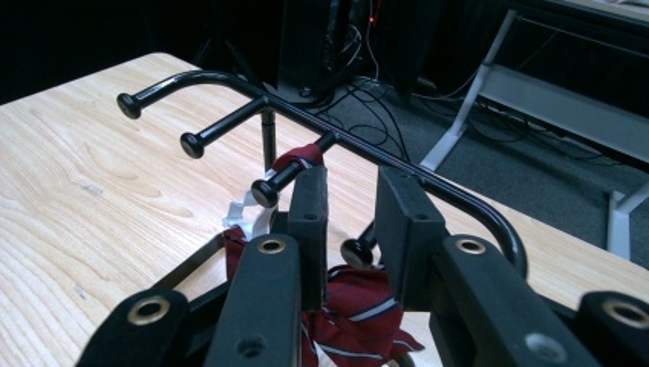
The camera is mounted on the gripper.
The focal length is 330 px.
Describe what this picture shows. A black gripper is held over a light wooden table with a black metal rack that has knobbed pegs, dark red striped fabric near the jaws, and cables on the floor behind.
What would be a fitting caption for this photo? Gripper reaching toward a black rack
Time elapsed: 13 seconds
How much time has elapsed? 13 seconds
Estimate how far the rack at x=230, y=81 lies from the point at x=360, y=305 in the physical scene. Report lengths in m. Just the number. 0.15
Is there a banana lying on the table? No, there isn't.
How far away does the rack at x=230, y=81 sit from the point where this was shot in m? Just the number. 0.18
